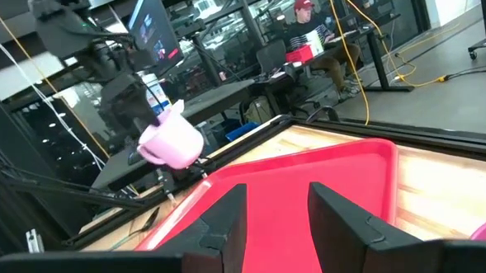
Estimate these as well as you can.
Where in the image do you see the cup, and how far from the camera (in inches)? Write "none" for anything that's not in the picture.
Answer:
(172, 143), 17.9 inches
